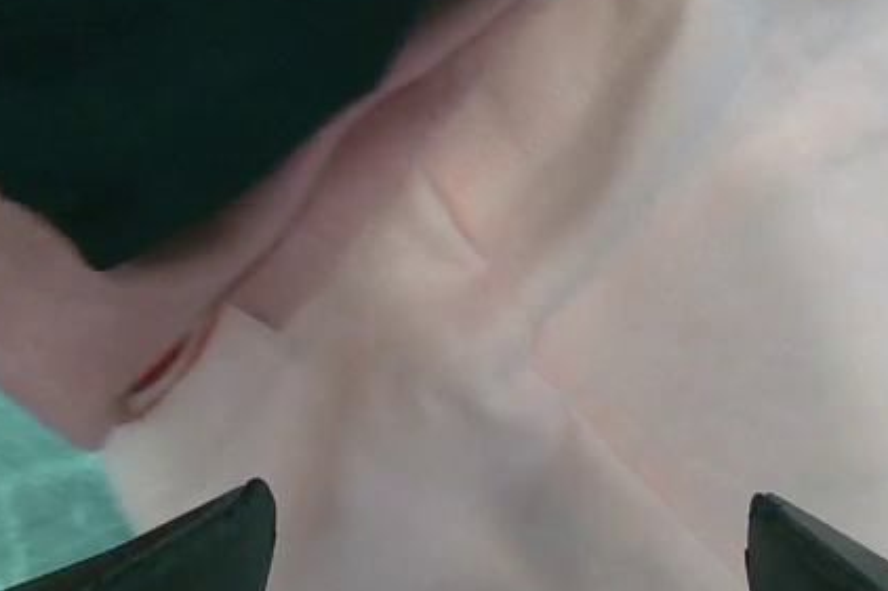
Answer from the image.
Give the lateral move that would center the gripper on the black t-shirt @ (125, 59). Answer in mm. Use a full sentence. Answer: The left/right gap between the gripper fingers and the black t-shirt measures 48 mm to the left.
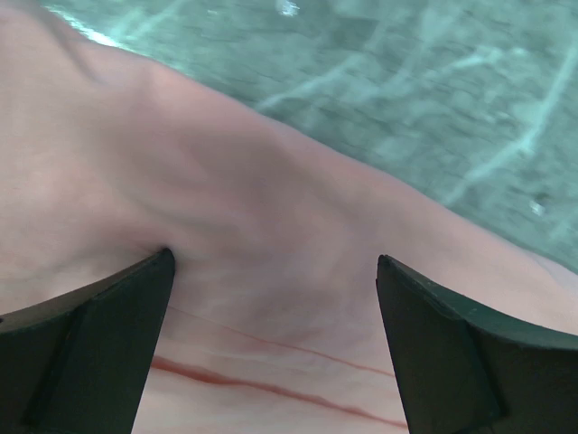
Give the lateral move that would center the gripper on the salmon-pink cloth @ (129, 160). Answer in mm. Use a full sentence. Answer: The left/right gap between the gripper fingers and the salmon-pink cloth measures 55 mm to the left.
